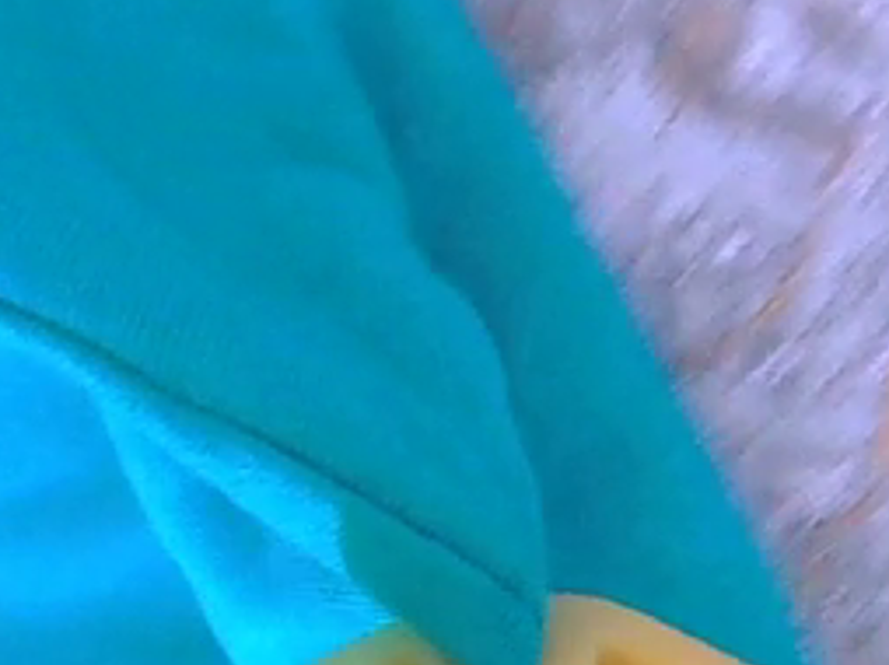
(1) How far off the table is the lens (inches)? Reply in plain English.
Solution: The camera is at 6 inches.
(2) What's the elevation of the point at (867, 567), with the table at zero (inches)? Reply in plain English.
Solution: Its height is 0 inches.
